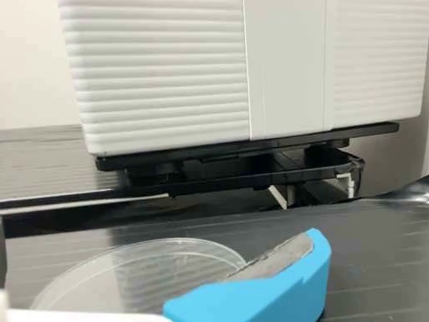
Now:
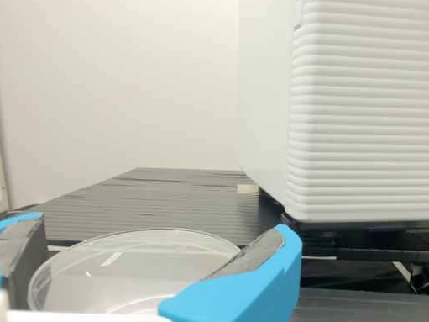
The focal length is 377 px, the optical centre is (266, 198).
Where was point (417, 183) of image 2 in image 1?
[226, 99]
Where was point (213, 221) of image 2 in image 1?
[33, 176]
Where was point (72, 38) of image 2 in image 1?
out of view
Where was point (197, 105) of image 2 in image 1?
[40, 49]
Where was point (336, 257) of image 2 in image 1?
[168, 194]
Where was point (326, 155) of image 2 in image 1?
[108, 73]
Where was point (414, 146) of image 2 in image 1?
[214, 56]
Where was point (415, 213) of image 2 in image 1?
[231, 132]
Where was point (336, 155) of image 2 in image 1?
[120, 72]
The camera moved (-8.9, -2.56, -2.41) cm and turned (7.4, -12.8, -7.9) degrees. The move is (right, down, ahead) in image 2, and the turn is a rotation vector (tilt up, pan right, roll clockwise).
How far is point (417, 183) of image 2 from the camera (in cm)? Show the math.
Same point in image 1: (226, 99)
Lens distortion: small
With the camera's turn undone = (226, 99) rotated by (-7.4, 12.8, 7.9) degrees = (321, 151)
Disparity in x = 321 - 417 = -96 px
Pixels from centre = 321 - 266 = 55 px
Depth = (focal length * move right - pixels from centre * move ahead) / disparity = (377 * (-8.9) - 55 * (-2.41)) / (-96) = (-3355.3 - (-132.55)) / (-96) = -3222.75 / (-96) = 33.6 cm
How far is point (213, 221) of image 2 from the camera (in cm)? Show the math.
Same point in image 1: (33, 176)
Lens distortion: small
With the camera's turn undone = (33, 176) rotated by (-7.4, 12.8, 7.9) degrees = (139, 201)
Disparity in x = 139 - 213 = -74 px
Pixels from centre = 139 - 266 = -127 px
Depth = (focal length * move right - pixels from centre * move ahead) / disparity = (377 * (-8.9) - (-127) * (-2.41)) / (-74) = (-3355.3 - 306.07) / (-74) = -3661.37 / (-74) = 49.5 cm
